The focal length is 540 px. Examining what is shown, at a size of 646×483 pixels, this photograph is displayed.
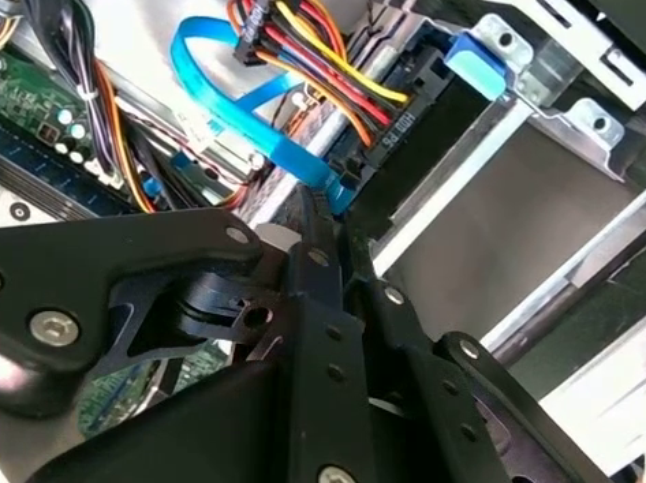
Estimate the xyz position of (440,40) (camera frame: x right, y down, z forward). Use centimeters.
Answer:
(3.3, -5.7, 15.8)

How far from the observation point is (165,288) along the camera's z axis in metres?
0.100

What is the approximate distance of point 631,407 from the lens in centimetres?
40.2

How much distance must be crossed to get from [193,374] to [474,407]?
0.297m

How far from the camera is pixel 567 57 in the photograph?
0.152 m

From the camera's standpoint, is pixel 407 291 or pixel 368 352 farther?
pixel 407 291

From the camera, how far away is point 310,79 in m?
0.153

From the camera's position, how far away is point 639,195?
0.154 m

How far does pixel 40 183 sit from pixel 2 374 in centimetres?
24.9

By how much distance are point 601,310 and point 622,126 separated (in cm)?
5.1

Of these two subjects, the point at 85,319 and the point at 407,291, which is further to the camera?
the point at 407,291

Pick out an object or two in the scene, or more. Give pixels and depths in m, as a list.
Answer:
- black linkage (299, 392): 0.077 m

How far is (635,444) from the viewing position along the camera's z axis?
0.416 metres

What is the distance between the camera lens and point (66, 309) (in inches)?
2.87

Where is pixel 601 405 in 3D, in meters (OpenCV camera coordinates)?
(0.202, 0.120, 0.401)

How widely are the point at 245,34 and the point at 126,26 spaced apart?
6.67 inches

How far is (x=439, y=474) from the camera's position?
79 mm

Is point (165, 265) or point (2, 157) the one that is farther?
point (2, 157)
